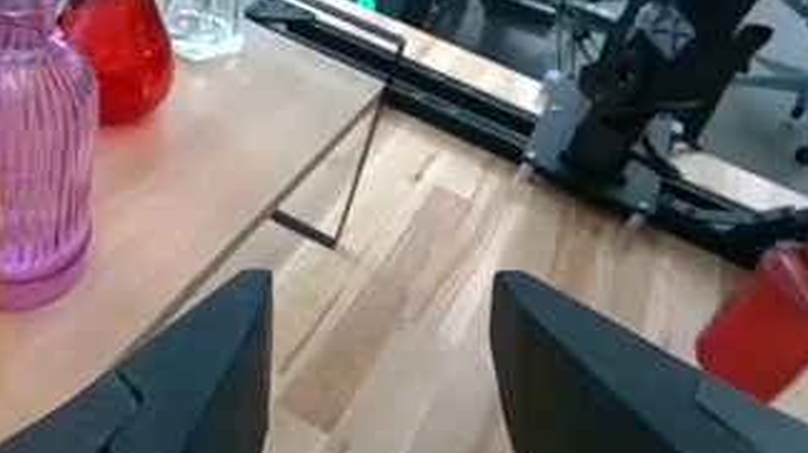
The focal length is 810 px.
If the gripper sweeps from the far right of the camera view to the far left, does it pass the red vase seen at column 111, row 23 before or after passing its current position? After.
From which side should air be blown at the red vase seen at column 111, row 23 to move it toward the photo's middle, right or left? Left.
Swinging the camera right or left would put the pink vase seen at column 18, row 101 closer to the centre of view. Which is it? Left.
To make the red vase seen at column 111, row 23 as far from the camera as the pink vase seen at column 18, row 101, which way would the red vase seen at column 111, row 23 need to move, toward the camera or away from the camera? Toward the camera.
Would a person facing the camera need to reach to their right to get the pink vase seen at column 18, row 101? Yes.
